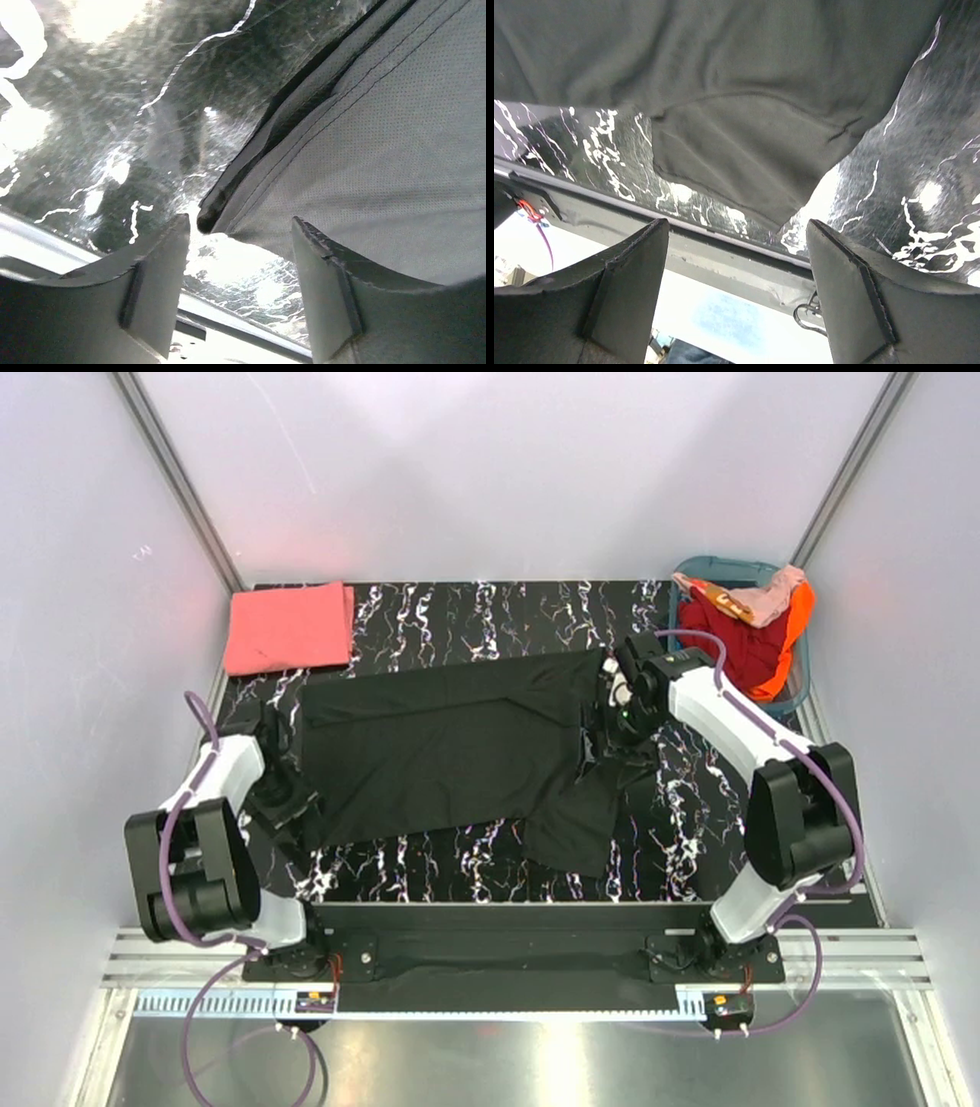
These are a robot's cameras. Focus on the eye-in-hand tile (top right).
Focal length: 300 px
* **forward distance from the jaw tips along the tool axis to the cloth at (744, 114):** 9.9 cm
